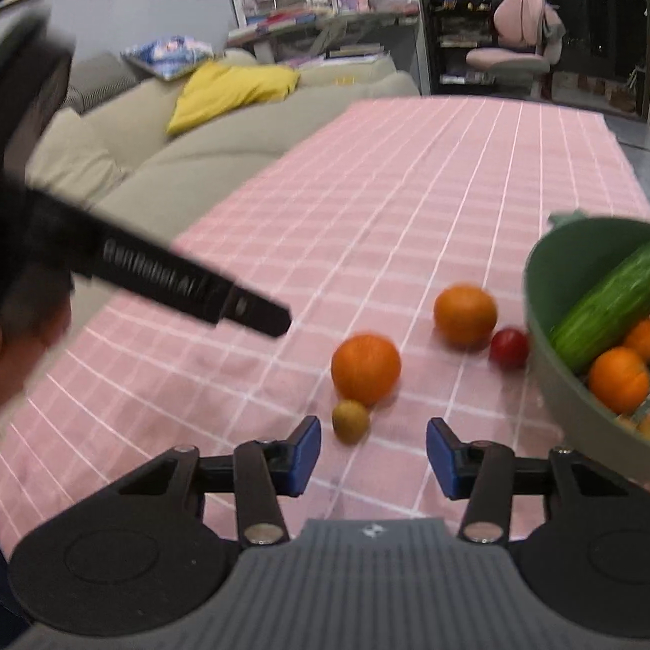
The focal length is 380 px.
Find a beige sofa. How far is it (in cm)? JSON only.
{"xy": [190, 145], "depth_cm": 85.6}
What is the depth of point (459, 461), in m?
0.10
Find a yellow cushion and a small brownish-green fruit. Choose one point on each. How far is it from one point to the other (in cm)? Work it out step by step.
Yellow cushion: at (230, 93), depth ≈ 102.5 cm
Small brownish-green fruit: at (351, 421), depth ≈ 22.2 cm
Gap in the image plane ≈ 101.0 cm
Depth gap = 102.5 − 22.2 = 80.3 cm
Straight-line distance = √(gap in the image plane² + depth gap²) = √(101.0² + 80.3²) = 129.0 cm
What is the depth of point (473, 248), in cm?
35.4
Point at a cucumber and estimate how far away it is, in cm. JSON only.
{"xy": [625, 295], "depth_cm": 20.0}
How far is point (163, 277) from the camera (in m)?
0.11
